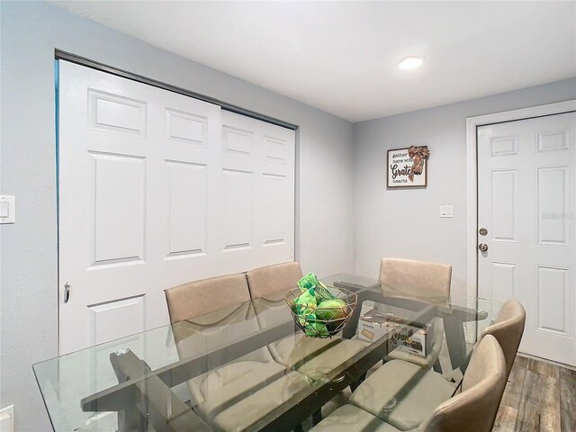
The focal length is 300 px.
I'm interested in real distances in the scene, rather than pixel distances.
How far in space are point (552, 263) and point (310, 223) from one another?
78.9 inches

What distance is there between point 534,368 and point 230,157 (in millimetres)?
2882

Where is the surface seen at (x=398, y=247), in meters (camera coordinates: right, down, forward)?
(1.17, 0.34, 3.16)

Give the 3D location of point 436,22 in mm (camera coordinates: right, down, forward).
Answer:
(780, -1016, 1559)

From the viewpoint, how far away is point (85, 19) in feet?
5.07

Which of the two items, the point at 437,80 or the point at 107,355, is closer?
the point at 107,355

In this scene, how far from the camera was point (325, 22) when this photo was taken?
157cm

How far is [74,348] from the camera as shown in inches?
60.1

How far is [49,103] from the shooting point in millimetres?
1445

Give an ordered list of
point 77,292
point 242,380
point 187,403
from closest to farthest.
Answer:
point 187,403
point 242,380
point 77,292

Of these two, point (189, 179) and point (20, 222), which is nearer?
point (20, 222)

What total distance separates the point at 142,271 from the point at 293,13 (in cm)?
165

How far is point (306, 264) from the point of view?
9.46 ft

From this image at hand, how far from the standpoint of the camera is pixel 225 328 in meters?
1.55

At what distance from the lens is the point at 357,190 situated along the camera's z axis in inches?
137

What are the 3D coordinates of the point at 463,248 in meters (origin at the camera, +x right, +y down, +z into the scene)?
(1.63, 0.31, 2.77)

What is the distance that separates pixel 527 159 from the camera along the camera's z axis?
250 cm

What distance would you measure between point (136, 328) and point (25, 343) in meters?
0.50

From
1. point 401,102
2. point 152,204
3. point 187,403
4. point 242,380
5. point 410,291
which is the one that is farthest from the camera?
point 401,102

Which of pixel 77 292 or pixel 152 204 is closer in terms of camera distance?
pixel 77 292

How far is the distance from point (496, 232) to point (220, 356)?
8.42ft

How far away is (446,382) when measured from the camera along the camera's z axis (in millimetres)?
1299

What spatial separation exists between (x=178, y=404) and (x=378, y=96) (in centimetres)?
263
